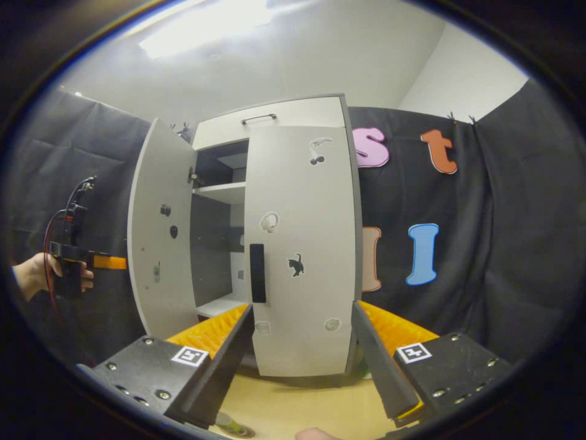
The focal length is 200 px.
**does the spot at (381, 172) exceed 200 cm in distance from the camera
A) No
B) Yes**
A

**distance from camera to the spot at (456, 144)?
A) 72.1 cm
B) 35.7 cm**
A

**Which lies at the greater depth: the spot at (385, 214) or the spot at (260, 154)?
A) the spot at (260, 154)
B) the spot at (385, 214)**
B

**Estimate the distance between the camera and the spot at (400, 221).
A) 39.0 cm
B) 78.8 cm
C) 19.3 cm
D) 9.6 cm**
B

